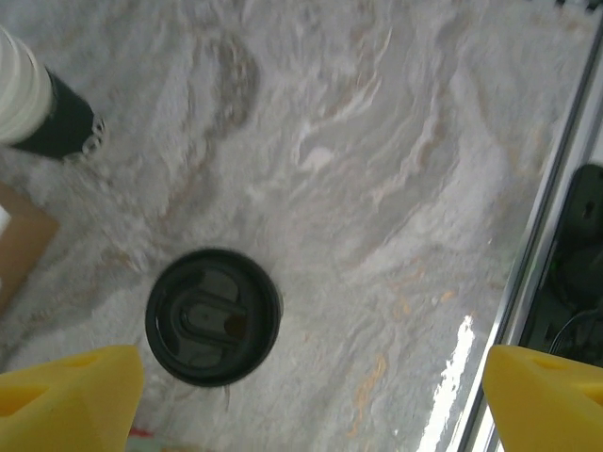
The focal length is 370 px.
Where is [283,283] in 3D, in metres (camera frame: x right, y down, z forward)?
(-0.022, 0.054, 0.347)

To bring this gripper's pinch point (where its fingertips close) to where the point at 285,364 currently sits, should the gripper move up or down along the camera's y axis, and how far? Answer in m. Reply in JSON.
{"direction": "down", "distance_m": 0.091}

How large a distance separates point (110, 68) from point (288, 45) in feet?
0.648

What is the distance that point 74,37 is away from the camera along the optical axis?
16.21 inches

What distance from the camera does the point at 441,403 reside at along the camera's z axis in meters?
0.318

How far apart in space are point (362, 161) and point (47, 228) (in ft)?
1.047

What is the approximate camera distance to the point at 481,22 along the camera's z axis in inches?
14.38

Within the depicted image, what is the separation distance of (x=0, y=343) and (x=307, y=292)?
314 millimetres

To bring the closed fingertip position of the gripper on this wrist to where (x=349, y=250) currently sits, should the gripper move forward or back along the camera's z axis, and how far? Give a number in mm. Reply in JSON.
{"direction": "forward", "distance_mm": 253}

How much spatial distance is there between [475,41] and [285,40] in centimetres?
19.1

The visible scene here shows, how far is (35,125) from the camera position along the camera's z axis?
0.293 metres

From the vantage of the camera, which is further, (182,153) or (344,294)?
(182,153)

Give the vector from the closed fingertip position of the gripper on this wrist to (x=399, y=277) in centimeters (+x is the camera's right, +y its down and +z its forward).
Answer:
(8.4, 1.1, 24.4)

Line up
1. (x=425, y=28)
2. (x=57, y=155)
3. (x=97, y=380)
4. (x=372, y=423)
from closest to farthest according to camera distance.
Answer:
(x=97, y=380)
(x=372, y=423)
(x=57, y=155)
(x=425, y=28)

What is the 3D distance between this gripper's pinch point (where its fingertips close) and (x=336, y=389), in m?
0.261

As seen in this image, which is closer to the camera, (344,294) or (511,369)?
(511,369)

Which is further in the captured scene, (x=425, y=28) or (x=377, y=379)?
(x=425, y=28)

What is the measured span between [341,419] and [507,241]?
0.218 m

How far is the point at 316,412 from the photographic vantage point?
1.074ft

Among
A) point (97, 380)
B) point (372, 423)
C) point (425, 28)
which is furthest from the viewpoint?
point (425, 28)

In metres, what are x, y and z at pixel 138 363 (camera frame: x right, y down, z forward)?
(-0.043, 0.035, 0.093)

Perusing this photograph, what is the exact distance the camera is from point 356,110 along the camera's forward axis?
0.365 meters

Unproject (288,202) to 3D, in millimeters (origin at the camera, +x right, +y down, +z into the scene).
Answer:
(-17, -23, 358)

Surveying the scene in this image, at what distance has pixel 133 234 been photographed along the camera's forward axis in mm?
370

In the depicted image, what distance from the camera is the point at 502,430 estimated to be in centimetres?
8.5

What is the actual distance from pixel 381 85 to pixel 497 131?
0.119 m

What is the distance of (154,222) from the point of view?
0.369 m
